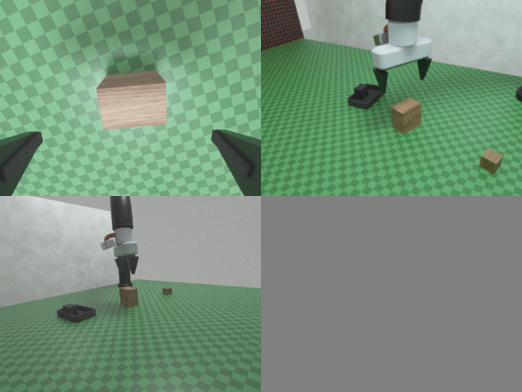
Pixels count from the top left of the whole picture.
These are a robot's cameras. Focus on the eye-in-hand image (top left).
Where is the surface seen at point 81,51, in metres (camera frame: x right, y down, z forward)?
(-0.057, -0.054, 0.188)

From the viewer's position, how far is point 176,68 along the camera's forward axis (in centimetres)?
19.4

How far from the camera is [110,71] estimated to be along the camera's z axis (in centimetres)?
19.6

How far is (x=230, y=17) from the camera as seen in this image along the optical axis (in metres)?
0.176

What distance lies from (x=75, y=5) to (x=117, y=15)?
46 millimetres

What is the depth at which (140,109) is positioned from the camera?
145 mm

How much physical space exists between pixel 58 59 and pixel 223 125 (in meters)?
0.228

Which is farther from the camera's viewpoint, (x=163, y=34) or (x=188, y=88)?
(x=188, y=88)

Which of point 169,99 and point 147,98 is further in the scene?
point 169,99

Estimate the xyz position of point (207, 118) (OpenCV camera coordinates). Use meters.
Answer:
(0.102, 0.027, 0.215)

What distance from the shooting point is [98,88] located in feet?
0.458

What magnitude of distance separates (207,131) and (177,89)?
0.075 meters

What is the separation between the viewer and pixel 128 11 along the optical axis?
174 mm

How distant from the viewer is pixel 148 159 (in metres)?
0.238

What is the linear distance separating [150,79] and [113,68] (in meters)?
0.063

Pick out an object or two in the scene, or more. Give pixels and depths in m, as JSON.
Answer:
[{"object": "block", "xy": [132, 99], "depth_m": 0.142}]

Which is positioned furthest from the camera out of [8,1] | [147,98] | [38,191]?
[38,191]

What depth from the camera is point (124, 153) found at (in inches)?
9.23
